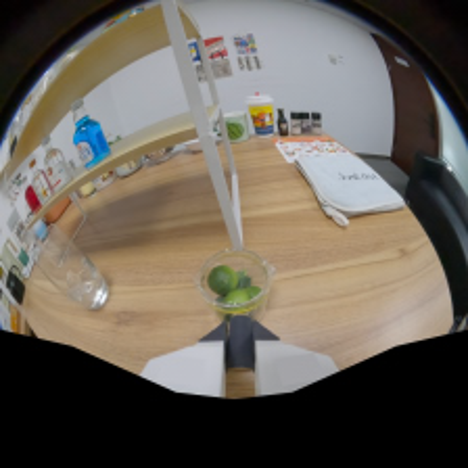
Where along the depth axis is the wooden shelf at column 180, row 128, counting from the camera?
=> 5.4 in
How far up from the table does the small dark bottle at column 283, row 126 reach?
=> 3.5 in
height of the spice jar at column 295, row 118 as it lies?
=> 2.8 in
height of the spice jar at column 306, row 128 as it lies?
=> 2.7 in
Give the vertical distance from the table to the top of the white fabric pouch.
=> 0.8 in
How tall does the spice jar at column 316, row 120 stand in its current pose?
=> 2.8 in
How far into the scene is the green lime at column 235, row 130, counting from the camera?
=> 19.6 in
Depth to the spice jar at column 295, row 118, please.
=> 18.6 in
